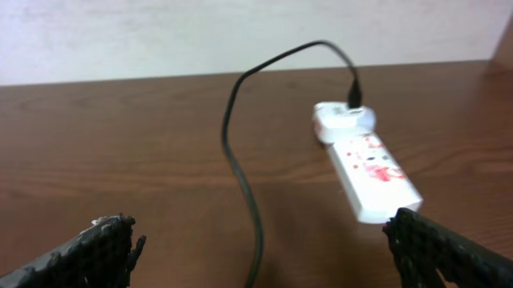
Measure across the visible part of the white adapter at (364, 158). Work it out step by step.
True size ≈ 7.0 cm
Opposite edges: (336, 171), (386, 148)
Size in pixels = √((386 − 336)² + (171 − 148)²) = 55 px
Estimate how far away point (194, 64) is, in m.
0.58
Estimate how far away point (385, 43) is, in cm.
56.8
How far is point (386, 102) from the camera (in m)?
0.46
